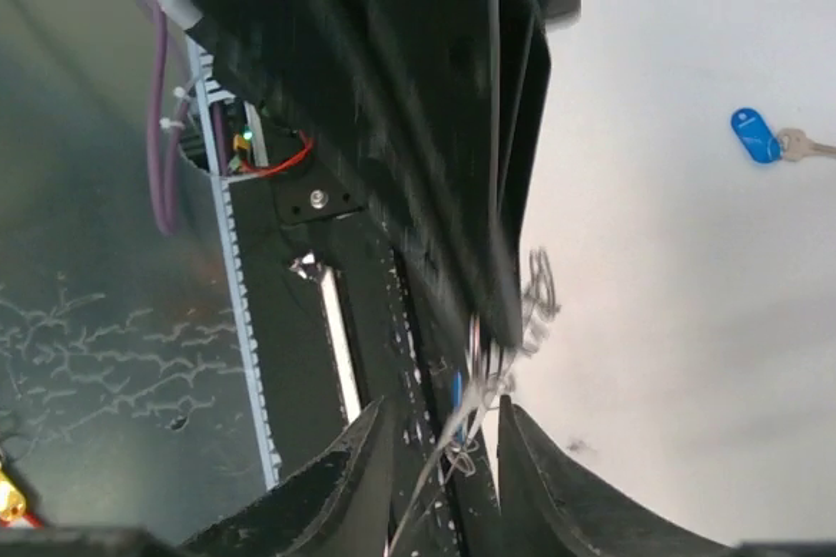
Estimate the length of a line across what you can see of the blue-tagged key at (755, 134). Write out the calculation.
Physical span ≈ 4.6 cm
Endpoints: (739, 110), (772, 160)
Span in pixels = √((772 − 739)² + (160 − 110)²) = 60 px
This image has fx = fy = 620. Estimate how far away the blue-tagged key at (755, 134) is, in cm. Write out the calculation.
Depth = focal length × physical span / span in pixels = 620 × 4.6 / 60 = 47.5 cm
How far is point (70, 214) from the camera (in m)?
0.490
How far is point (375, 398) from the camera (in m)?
0.460
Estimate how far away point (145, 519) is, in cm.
45.5
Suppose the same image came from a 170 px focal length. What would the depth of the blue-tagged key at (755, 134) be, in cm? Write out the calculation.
Depth = focal length × physical span / span in pixels = 170 × 4.6 / 60 = 13.0 cm
